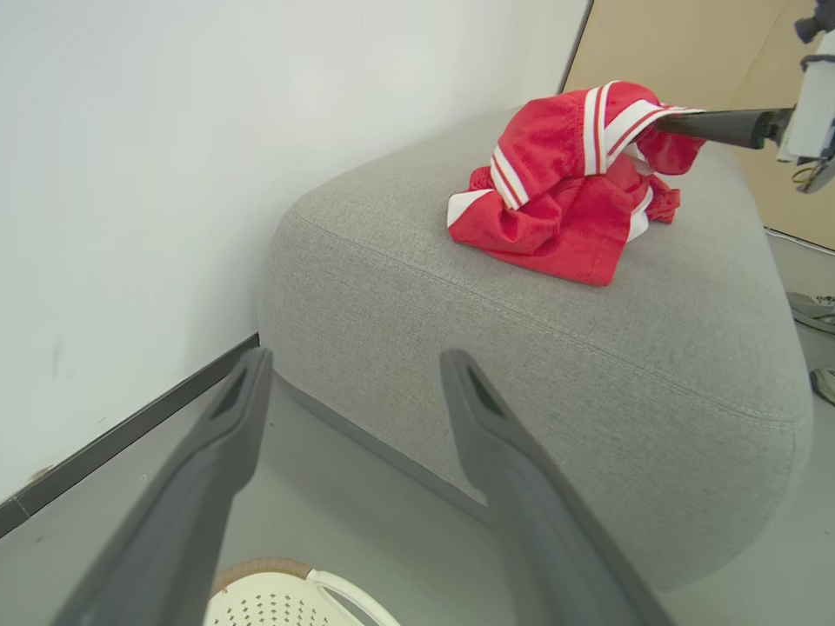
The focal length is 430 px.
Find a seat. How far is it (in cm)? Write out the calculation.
Pixel: (504, 347)
Opposite edges: (324, 184), (811, 428)
Size in the image = sqrt((811 - 324)^2 + (428 - 184)^2) = 545 px
Real size ≈ 48.1 cm
Depth = focal length * real size / size in the image = 430 * 48.1 / 545 = 38.0 cm
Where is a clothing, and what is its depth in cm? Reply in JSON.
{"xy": [556, 201], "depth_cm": 34.8}
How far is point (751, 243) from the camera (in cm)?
46.3
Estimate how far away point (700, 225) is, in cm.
46.2
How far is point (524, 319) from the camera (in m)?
0.353
